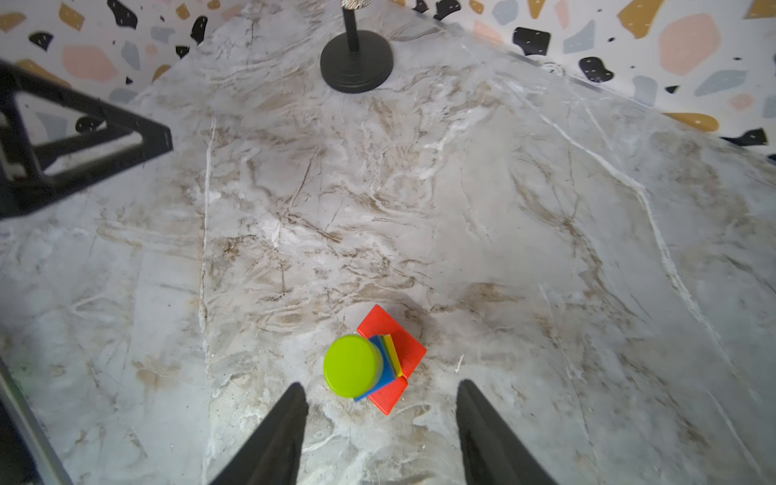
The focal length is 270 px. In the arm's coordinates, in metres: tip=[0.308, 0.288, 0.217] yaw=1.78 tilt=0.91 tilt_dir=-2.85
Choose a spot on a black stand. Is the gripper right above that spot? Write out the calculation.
Black stand: pixel (357, 56)
Where the gripper would land: (397, 383)
Offset right in the picture ≈ -0.050 m
Offset up in the picture ≈ 0.418 m
Picture right, in the arm's axes = (cos(yaw), sin(yaw)) = (cos(1.78), sin(1.78)) = (-0.208, 0.978)
Picture up, in the arm's axes = (-sin(yaw), cos(yaw)) = (-0.978, -0.208)
Move = offset right × picture right + offset up × picture up = -0.050 × (-0.208, 0.978) + 0.418 × (-0.978, -0.208) = (-0.398, -0.136) m
Target = tip + move = (0.308, 0.288) + (-0.398, -0.136) = (-0.090, 0.152) m
Distance to move = √((-0.398)² + (-0.136)²) = 0.421 m
Lined up (within 0.02 m)? 0.421 ≥ 0.02, so no
